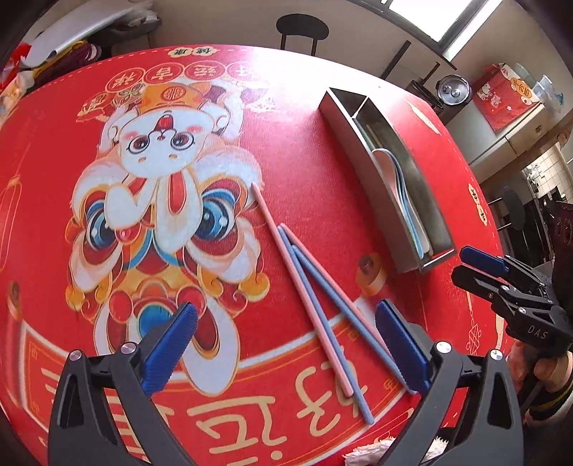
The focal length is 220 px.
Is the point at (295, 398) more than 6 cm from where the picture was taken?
Yes.

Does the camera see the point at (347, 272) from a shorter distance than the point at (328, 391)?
No.

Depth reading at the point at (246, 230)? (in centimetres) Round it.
20 cm.

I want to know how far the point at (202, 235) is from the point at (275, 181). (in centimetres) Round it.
9 cm.

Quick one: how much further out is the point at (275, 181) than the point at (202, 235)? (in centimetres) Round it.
4 cm.

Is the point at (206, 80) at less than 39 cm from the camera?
Yes.

